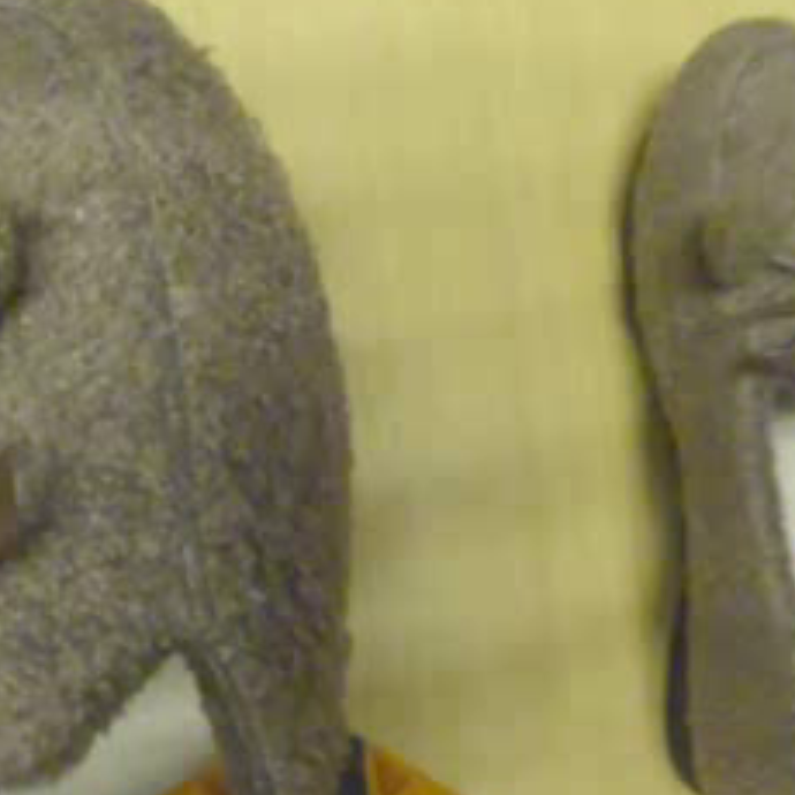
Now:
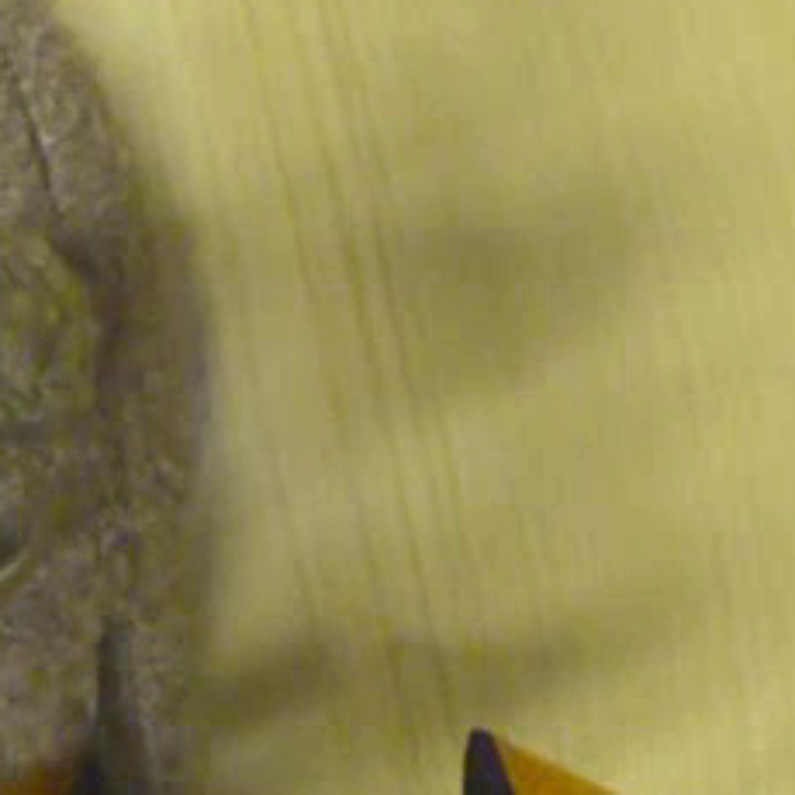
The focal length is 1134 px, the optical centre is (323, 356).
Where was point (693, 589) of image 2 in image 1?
out of view
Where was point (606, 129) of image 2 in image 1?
out of view
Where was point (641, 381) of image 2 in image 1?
out of view
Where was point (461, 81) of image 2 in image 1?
out of view
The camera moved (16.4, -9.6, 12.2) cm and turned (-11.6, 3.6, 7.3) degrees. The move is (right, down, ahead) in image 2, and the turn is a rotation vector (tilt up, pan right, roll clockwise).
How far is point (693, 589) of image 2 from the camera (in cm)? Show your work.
In image 1: out of view, so can't triangulate
Depth ≈ 20.7 cm
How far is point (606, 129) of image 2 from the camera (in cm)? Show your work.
In image 1: out of view, so can't triangulate
Depth ≈ 21.3 cm
